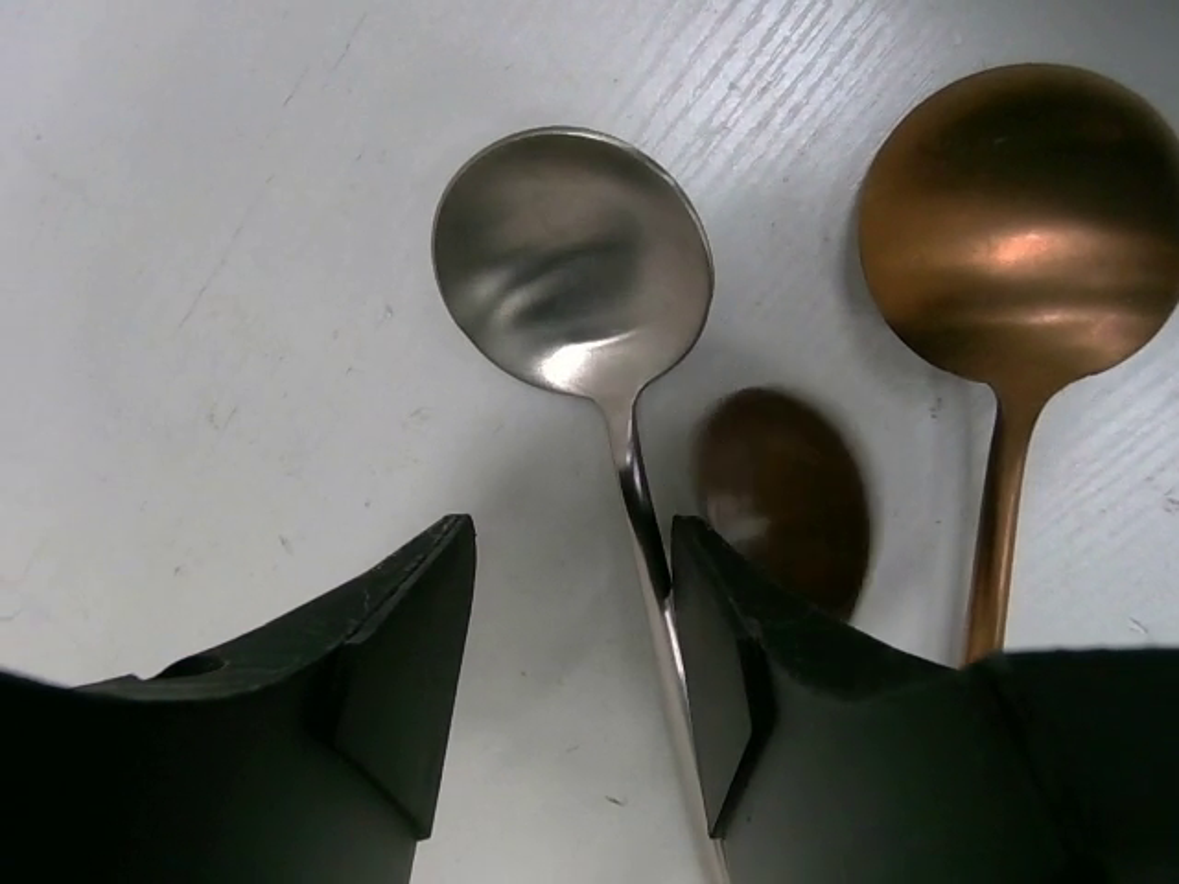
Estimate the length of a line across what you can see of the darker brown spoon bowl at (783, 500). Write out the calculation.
Real span: about 4.2 cm
Edge pixels: (703, 418), (868, 555)
Span in pixels = sqrt((868 - 703)^2 + (555 - 418)^2) = 214 px
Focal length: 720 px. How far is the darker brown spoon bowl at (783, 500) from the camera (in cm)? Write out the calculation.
Distance from the camera = focal length * real span / span in pixels = 720 * 4.2 / 214 = 14.1 cm
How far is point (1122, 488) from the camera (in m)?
0.129
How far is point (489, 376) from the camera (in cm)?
14.8
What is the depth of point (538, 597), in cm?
16.2
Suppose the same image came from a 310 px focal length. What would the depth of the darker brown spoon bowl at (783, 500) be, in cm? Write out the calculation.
Distance from the camera = focal length * real span / span in pixels = 310 * 4.2 / 214 = 6.1 cm
